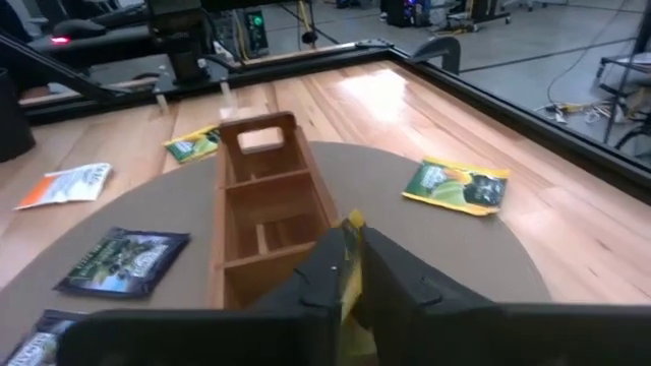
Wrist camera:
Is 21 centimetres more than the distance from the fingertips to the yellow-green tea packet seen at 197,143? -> no
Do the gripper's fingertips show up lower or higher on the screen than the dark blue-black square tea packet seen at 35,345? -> higher
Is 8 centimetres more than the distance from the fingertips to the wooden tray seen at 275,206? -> no
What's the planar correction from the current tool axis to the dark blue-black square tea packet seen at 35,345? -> 18.4 centimetres to the left and 10.4 centimetres down
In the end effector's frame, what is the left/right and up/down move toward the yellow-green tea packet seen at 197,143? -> 16.8 centimetres to the left and 4.1 centimetres down
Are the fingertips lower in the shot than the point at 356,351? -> no
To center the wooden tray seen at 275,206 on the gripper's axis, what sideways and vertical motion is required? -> 4.9 centimetres to the left and 5.2 centimetres down
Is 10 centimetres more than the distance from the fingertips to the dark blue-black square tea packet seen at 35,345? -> no
